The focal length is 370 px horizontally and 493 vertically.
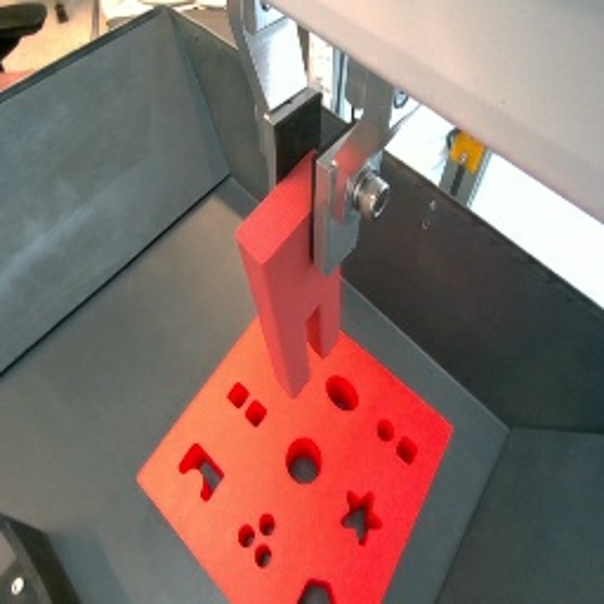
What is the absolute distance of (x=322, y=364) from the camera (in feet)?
1.35

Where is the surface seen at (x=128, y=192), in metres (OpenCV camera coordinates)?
(-0.241, -0.119, 0.529)

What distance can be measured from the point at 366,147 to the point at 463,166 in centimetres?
36.4

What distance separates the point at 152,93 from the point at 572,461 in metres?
0.63

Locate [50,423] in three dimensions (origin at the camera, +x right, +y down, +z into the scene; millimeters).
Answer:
(-289, 108, 432)

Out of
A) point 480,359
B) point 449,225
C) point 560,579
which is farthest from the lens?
point 480,359

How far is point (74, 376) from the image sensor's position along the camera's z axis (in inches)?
18.04

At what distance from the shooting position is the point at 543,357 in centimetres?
37.7

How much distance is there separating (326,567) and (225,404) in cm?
15.5

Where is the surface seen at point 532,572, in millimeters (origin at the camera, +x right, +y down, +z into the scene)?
(209, 179, 322)

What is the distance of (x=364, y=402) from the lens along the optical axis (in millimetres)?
396

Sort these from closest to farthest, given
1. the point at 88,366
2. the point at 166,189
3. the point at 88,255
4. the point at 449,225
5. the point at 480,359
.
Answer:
1. the point at 449,225
2. the point at 480,359
3. the point at 88,366
4. the point at 88,255
5. the point at 166,189

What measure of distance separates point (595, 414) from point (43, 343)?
2.096 feet

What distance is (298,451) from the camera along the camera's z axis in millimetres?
396

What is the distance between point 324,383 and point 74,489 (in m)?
0.29

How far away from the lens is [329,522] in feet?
1.13

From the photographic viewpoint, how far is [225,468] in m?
0.36

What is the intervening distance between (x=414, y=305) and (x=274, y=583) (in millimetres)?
287

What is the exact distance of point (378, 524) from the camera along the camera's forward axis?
34.9 centimetres

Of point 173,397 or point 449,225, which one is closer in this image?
point 449,225

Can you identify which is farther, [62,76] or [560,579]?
[62,76]

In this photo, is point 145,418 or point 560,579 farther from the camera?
point 145,418

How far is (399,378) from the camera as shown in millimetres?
461
